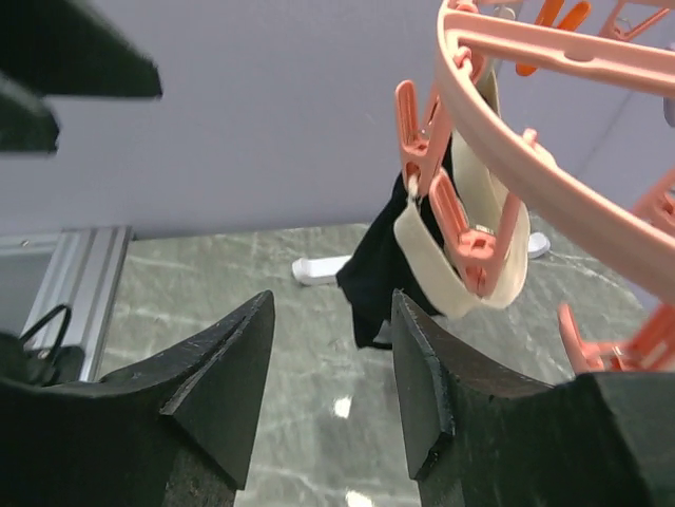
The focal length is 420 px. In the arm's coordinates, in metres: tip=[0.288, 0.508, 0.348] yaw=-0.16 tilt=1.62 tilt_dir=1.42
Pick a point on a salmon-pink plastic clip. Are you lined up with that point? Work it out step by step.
Salmon-pink plastic clip: pixel (610, 26)
Where the gripper would land, going straight down: (321, 506)
Error right in the image ≈ 0.193 m
Error up in the image ≈ 0.235 m
Image right, in the arm's axes = (cos(yaw), sin(yaw)) = (cos(-0.16), sin(-0.16)) = (0.987, -0.159)
Image up, in the arm's axes = (-sin(yaw), cos(yaw)) = (0.159, 0.987)
Move = error right · image right + error up · image up = 0.193 · (0.987, -0.159) + 0.235 · (0.159, 0.987) = (0.228, 0.201) m
New position = tip + move = (0.288, 0.508) + (0.228, 0.201) = (0.516, 0.709) m
Distance to move = √(0.228² + 0.201²) = 0.304 m
Lined up (within 0.02 m)? 0.304 ≥ 0.02, so no
